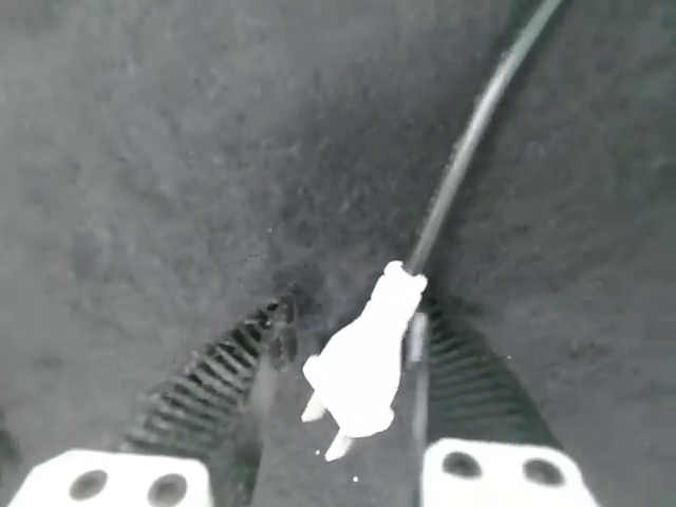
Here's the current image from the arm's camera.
Measured from the camera, the white two-prong plug at 364,364 is 11.0cm away.
The camera is separated from the spot at 267,321 by 11.3cm.
The distance between the camera and the spot at 585,405 comes out to 13.1cm.
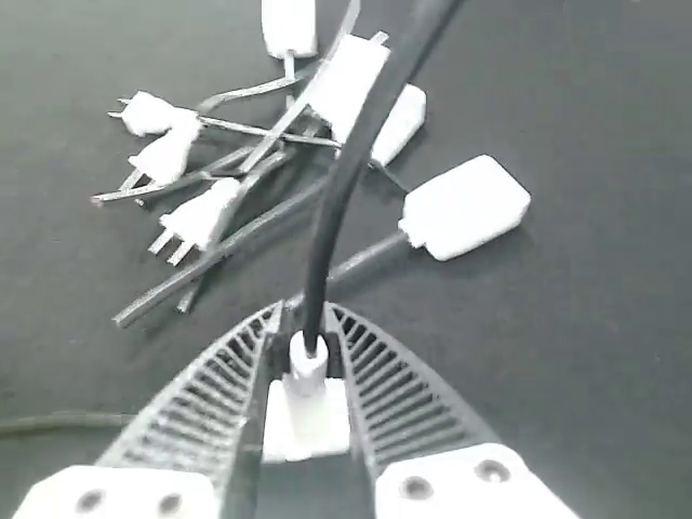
Measured from the camera, the spot at 623,95 is 27.7cm away.
The camera is separated from the spot at 47,415 by 19.4cm.
The distance between the camera and the spot at 230,26 comes out to 33.1cm.
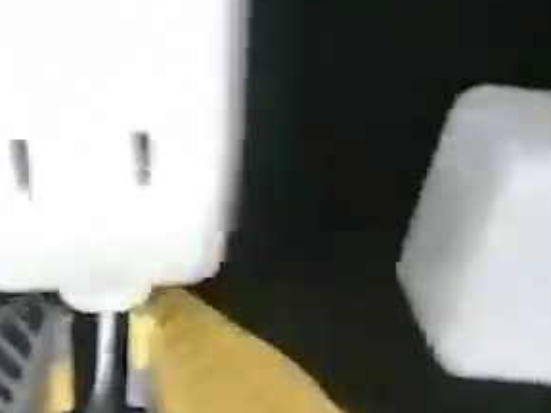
Measured from the camera, the spot at 530,73 is 9.9cm away.
The camera is separated from the spot at 339,192 by 10.5cm.
The distance between the camera and the two-socket outlet block at 66,37 comes out to 8.1cm.
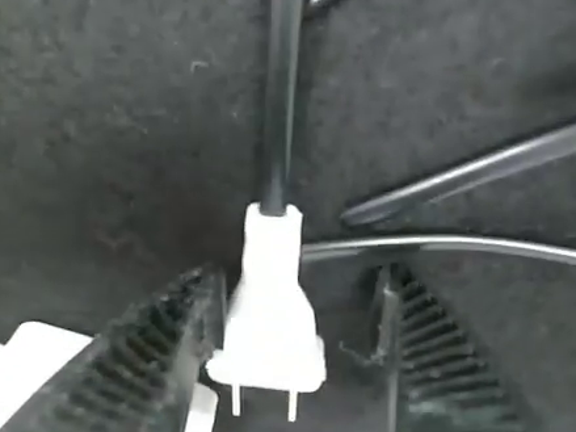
Measured from the camera, the spot at 108,398 is 9.3cm away.
The camera is separated from the white two-prong plug at 272,339 by 12.4cm.
The distance between the camera and the spot at 448,15 comes out to 9.5cm.
